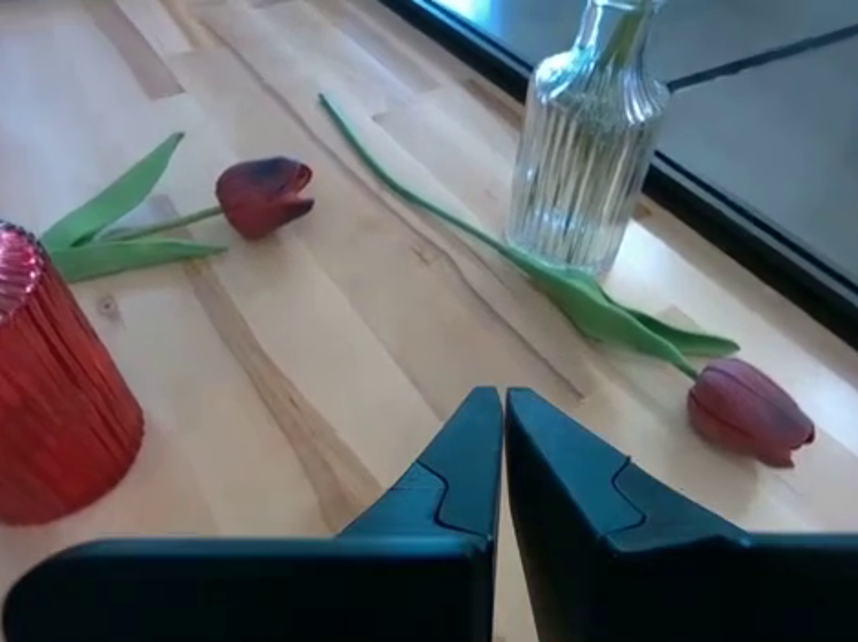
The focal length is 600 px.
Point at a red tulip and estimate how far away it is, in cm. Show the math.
Position in the image: (747, 416)
Opposite edges: (725, 447), (774, 383)
Apparent span = sqrt((774 - 725)^2 + (447 - 383)^2) = 81 px
True span: about 3.0 cm
Distance from the camera = focal length * true span / apparent span = 600 * 3.0 / 81 = 22.2 cm
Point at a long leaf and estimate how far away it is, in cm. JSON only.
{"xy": [617, 324], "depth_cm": 25.1}
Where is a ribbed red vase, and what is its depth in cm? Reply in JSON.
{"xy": [8, 410], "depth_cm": 16.1}
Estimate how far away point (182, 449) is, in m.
0.22
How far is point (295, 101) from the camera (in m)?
0.38
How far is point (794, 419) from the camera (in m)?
0.21
